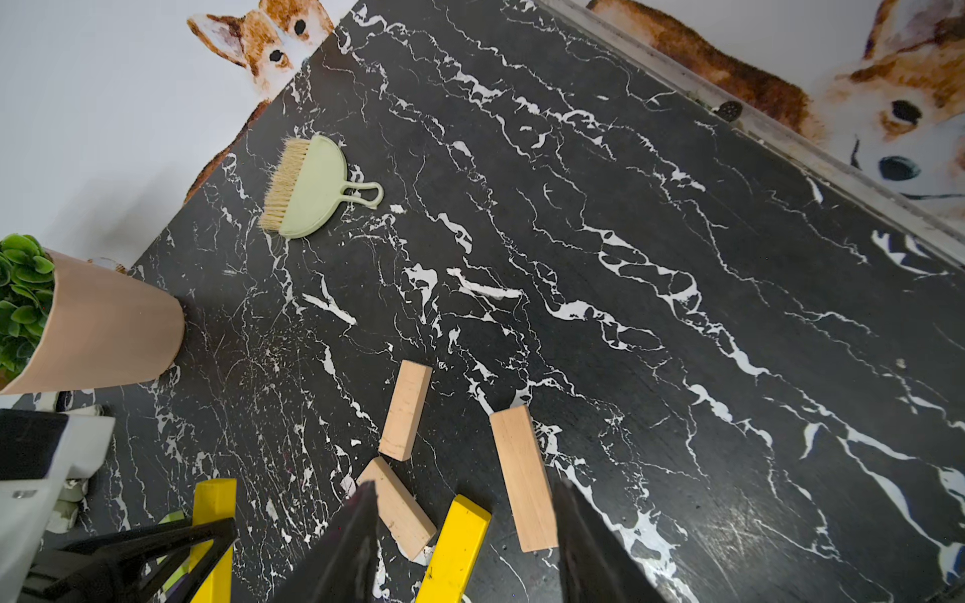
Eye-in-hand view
sensor-to-tan block distance - 246 mm
true width of the tan block - 30 mm
